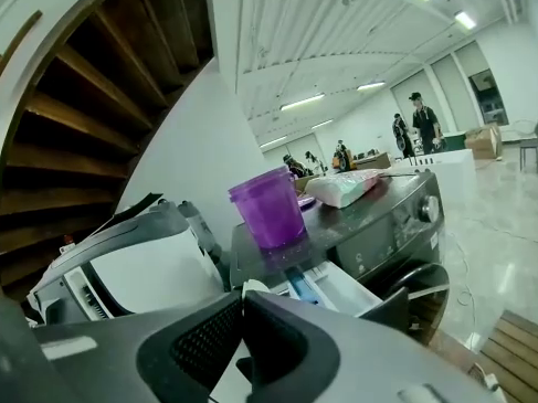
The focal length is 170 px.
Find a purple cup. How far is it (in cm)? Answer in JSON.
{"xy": [265, 200], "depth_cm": 36.0}
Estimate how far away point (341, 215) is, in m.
0.38
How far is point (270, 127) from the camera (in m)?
3.90
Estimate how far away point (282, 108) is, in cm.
334.1
